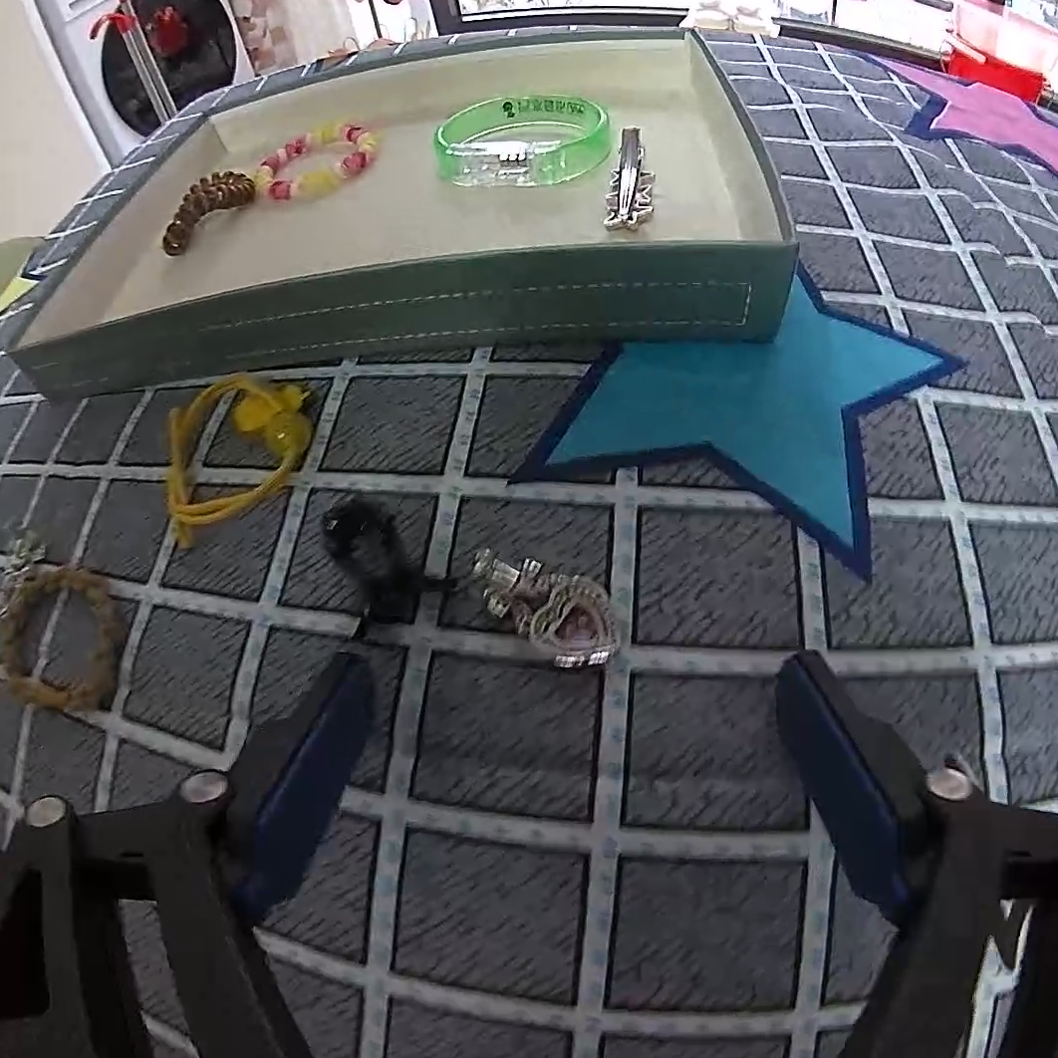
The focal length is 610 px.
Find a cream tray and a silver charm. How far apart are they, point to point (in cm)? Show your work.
Cream tray: at (409, 286), depth ≈ 15.3 cm
Silver charm: at (565, 614), depth ≈ 13.2 cm
Difference across the image ≈ 9.2 cm
Depth difference = 15.3 - 13.2 = 2.1 cm
Distance = √(difference across the image² + depth difference²) = √(9.2² + 2.1²) = 9.4 cm
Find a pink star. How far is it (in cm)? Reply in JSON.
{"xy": [974, 111], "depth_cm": 27.1}
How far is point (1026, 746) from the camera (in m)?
0.104
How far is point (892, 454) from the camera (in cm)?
14.6
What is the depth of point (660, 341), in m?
0.171
